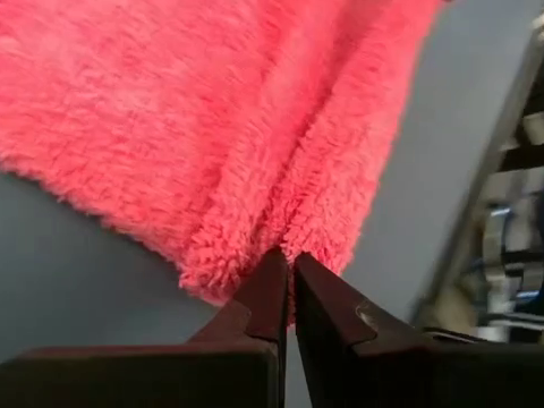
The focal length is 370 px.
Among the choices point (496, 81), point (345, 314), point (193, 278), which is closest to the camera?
point (345, 314)

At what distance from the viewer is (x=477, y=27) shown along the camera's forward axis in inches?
8.62

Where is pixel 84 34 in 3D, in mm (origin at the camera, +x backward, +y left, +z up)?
(-88, 46, 42)

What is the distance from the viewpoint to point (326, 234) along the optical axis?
109mm

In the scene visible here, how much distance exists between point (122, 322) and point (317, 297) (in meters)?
0.051

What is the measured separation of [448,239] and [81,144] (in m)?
0.167

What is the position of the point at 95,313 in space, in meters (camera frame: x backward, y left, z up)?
(-0.087, 0.043, -0.027)

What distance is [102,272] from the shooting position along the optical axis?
8.8 cm

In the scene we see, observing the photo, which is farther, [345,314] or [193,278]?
[193,278]

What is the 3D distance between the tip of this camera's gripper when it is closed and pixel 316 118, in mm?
48

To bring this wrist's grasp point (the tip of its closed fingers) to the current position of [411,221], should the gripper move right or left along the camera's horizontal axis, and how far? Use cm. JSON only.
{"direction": "right", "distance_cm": 5.7}

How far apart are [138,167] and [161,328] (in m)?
0.043

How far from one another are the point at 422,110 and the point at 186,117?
0.404ft

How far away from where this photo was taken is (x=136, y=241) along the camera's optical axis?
0.304ft

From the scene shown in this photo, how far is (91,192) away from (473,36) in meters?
0.224

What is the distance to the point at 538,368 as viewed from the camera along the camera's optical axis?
36mm

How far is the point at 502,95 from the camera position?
233 mm

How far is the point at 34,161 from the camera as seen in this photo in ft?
0.260

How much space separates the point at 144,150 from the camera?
9.4cm

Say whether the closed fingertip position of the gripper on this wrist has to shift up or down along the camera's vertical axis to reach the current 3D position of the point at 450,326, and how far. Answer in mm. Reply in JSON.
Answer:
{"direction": "down", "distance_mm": 38}

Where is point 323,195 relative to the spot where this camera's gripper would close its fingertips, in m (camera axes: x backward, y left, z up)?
(-0.001, -0.010, 0.023)

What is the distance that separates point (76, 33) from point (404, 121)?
5.27 inches

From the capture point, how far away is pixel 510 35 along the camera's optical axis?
0.246m

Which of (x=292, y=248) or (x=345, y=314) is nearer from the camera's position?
(x=345, y=314)

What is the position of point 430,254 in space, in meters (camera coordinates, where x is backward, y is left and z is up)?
(-0.172, -0.073, -0.023)

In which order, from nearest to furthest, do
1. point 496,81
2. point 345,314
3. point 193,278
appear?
1. point 345,314
2. point 193,278
3. point 496,81
